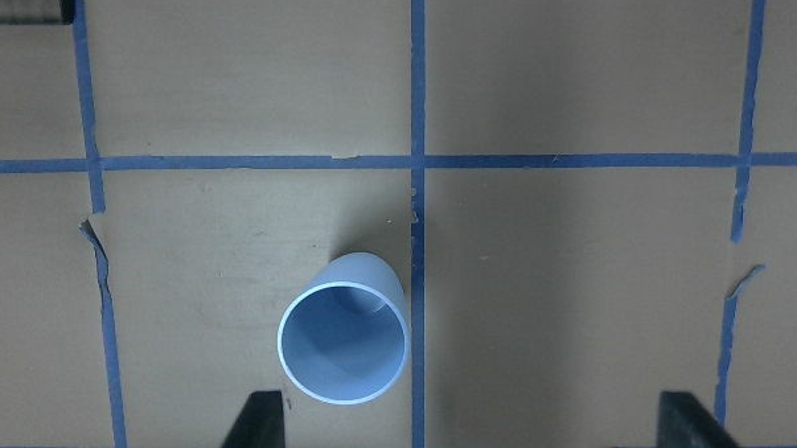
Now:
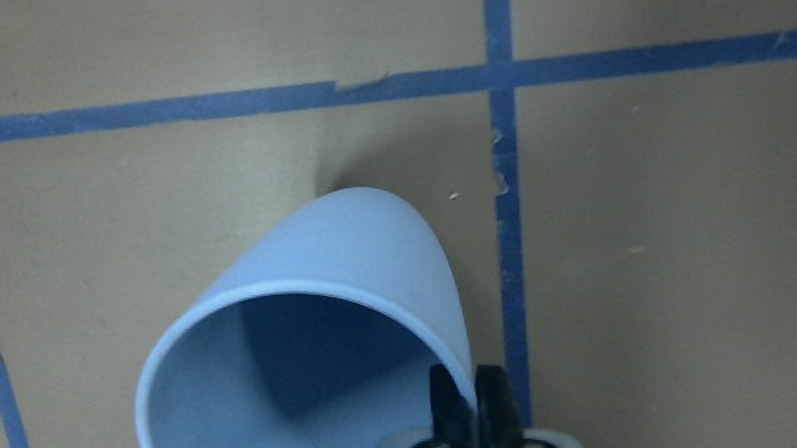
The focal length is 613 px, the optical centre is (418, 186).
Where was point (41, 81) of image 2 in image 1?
[167, 139]
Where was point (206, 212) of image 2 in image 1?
[251, 219]
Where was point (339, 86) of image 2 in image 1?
[333, 158]
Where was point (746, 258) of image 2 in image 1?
[536, 266]
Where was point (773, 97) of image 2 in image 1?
[551, 185]
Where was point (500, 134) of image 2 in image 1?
[415, 191]
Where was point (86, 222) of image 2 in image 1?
[179, 219]
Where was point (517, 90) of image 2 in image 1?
[425, 170]
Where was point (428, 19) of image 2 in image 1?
[383, 129]
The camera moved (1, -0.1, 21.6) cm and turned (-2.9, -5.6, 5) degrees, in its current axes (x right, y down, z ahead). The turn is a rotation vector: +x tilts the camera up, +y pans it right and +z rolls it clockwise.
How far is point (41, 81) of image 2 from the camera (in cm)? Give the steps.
In image 1: (167, 139)
Lens distortion: small
Corrected for the turn = (167, 139) rotated by (2.9, 5.6, -5) degrees = (229, 129)
Parallax in x = 229 - 41 = 188 px
Pixels from centre = 229 - 418 = -189 px
Depth = (focal length · move right - pixels from centre · move ahead) / parallax = (613 · 1 - (-189) · 21.6) / 188 = (613 - (-4082.4)) / 188 = 4695.4 / 188 = 25.0 cm
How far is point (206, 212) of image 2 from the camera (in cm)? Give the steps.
In image 1: (251, 219)
Lens distortion: small
Corrected for the turn = (251, 219) rotated by (2.9, 5.6, -5) degrees = (316, 199)
Parallax in x = 316 - 206 = 110 px
Pixels from centre = 316 - 418 = -102 px
Depth = (focal length · move right - pixels from centre · move ahead) / parallax = (613 · 1 - (-102) · 21.6) / 110 = (613 - (-2203.2)) / 110 = 2816.2 / 110 = 25.6 cm
